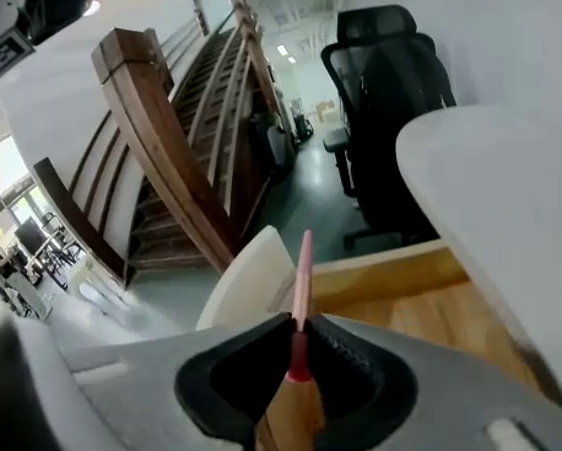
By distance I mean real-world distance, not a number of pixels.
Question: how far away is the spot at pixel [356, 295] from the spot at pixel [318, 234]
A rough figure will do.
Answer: Just about 1.1 m.

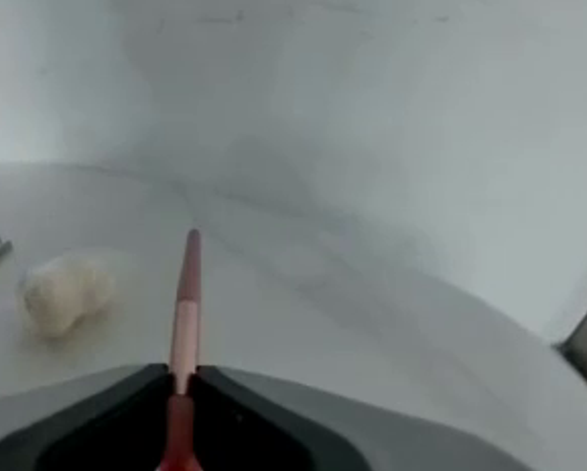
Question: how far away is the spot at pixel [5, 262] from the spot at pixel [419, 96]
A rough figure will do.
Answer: Just about 0.4 m.

